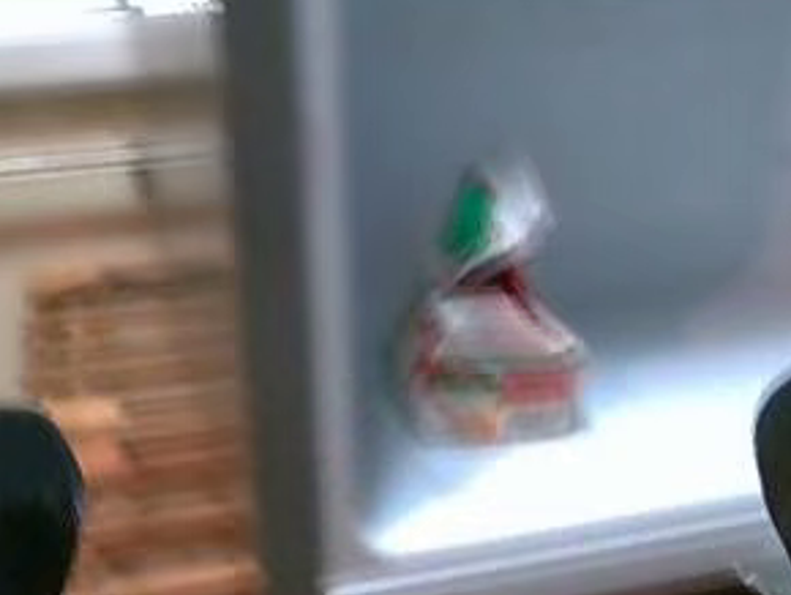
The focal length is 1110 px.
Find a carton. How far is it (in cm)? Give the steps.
Position in the image: (492, 334)
Opposite edges: (456, 189), (512, 442)
Apparent span = sqrt((512 - 456)^2 + (442 - 189)^2) = 259 px
Real span: about 10.2 cm
Depth = focal length * real span / apparent span = 1110 * 10.2 / 259 = 43.7 cm
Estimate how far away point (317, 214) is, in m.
0.311
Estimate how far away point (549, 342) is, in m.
0.424
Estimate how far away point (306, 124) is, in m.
0.298
